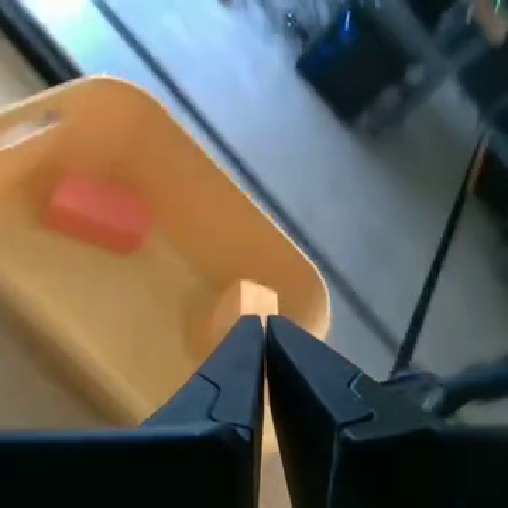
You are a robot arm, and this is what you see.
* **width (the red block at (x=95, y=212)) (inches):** 1.6
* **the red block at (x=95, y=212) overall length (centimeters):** 6.1
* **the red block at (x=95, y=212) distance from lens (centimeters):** 27.7
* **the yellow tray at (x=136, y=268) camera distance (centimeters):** 31.0
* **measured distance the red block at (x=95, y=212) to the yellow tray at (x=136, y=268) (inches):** 2.0
